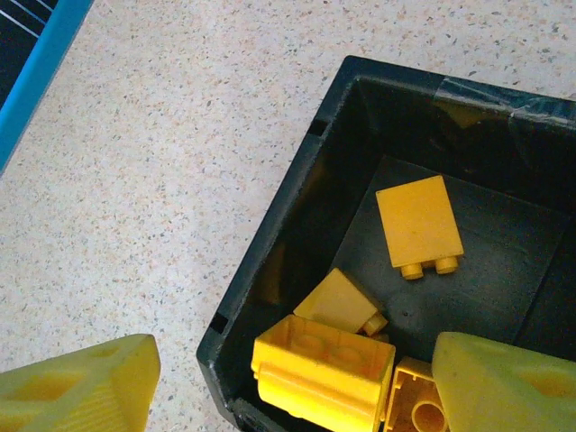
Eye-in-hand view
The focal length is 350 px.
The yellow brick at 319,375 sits 0.120 metres from the camera.
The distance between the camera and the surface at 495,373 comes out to 0.067 metres.
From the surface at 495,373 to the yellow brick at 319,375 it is 0.066 metres.
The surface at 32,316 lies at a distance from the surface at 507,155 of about 0.365 metres.
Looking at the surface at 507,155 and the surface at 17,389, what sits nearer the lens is the surface at 17,389.
